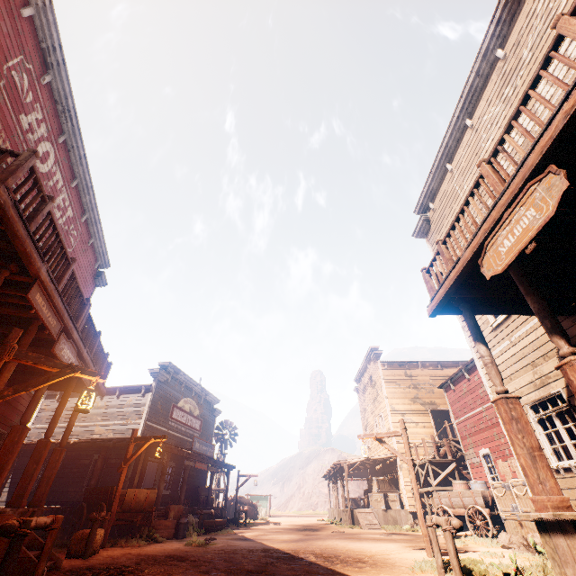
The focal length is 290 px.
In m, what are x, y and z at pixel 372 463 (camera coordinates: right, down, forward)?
(6.80, 14.21, 23.27)

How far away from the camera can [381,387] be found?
24.4 meters

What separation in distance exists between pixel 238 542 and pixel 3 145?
15222 mm

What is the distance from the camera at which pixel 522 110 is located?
419cm

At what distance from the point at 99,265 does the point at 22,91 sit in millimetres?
10158

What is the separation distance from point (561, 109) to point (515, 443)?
495 cm

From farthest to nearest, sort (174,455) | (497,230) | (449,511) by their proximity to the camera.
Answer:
(174,455) > (449,511) > (497,230)

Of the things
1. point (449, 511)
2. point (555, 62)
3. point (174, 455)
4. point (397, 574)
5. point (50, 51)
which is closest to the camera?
point (397, 574)

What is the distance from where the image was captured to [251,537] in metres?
12.4

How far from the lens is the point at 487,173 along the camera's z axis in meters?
4.90

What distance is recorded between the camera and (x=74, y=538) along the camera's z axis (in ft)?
24.3

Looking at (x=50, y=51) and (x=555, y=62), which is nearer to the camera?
(x=555, y=62)

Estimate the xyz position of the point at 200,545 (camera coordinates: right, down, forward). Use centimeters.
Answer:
(-292, 858, 958)

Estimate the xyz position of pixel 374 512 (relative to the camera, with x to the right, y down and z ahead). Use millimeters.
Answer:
(5692, 14717, 18875)

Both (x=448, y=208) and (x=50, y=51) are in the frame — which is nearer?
(x=50, y=51)

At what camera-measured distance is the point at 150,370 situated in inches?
733

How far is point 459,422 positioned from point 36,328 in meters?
19.5

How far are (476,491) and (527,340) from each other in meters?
7.90

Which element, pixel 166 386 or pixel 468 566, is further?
pixel 166 386

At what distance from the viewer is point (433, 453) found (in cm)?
2053

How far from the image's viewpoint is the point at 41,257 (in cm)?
552

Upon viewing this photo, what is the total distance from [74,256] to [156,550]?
40.9 feet

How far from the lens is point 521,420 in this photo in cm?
487
